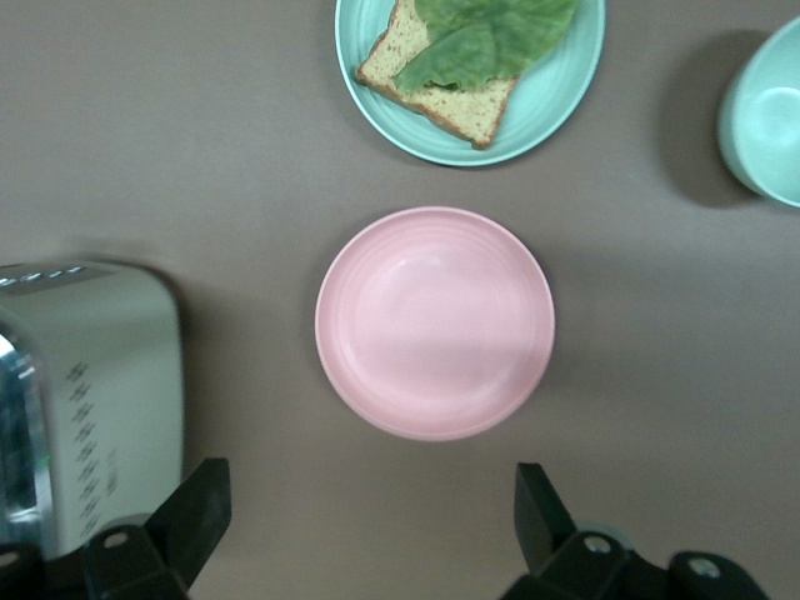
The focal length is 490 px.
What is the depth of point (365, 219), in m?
0.411
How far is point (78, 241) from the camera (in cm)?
42.1
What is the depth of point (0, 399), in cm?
26.2
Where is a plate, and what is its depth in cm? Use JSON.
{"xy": [434, 324], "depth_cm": 42.5}
